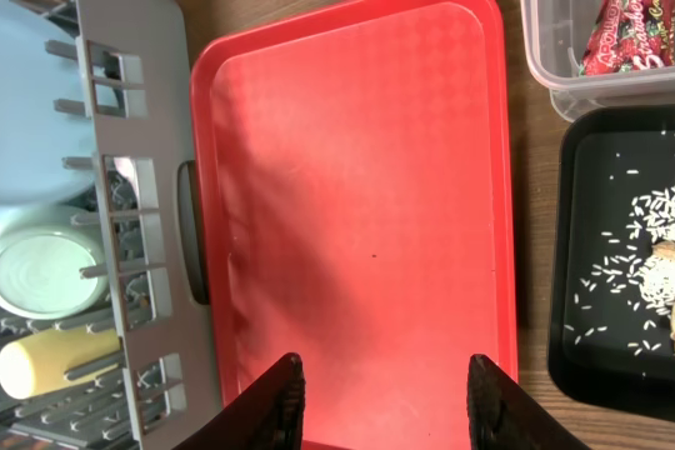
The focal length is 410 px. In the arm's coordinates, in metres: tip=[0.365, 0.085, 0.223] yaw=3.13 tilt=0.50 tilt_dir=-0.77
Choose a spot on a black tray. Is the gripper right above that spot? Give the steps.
Black tray: at (598, 373)
Going straight down, the gripper lands at: (498, 246)
Gap right in the picture ≈ 0.072 m
Gap up in the picture ≈ -0.086 m
Picture right, in the arm's axes = (cos(yaw), sin(yaw)) = (cos(3.13), sin(3.13)) = (-1.000, 0.012)
Picture up, in the arm's axes = (-sin(yaw), cos(yaw)) = (-0.012, -1.000)
Move = gap right · picture right + gap up · picture up = 0.072 · (-1.000, 0.012) + (-0.086) · (-0.012, -1.000) = (-0.071, 0.087) m
Target = tip + move = (0.365, 0.085) + (-0.071, 0.087) = (0.294, 0.172) m
Distance to move = √((-0.071)² + 0.087²) = 0.112 m
Lined up (within 0.02 m)? 0.112 ≥ 0.02, so no
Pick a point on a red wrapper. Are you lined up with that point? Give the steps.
Red wrapper: at (631, 41)
Going straight down, the gripper lands at: (498, 246)
Gap right in the picture ≈ 0.077 m
Gap up in the picture ≈ 0.132 m
Picture right, in the arm's axes = (cos(yaw), sin(yaw)) = (cos(3.13), sin(3.13)) = (-1.000, 0.012)
Picture up, in the arm's axes = (-sin(yaw), cos(yaw)) = (-0.012, -1.000)
Move = gap right · picture right + gap up · picture up = 0.077 · (-1.000, 0.012) + 0.132 · (-0.012, -1.000) = (-0.079, -0.131) m
Target = tip + move = (0.365, 0.085) + (-0.079, -0.131) = (0.286, -0.046) m
Distance to move = √((-0.079)² + (-0.131)²) = 0.153 m
Lined up (within 0.02 m)? 0.153 ≥ 0.02, so no
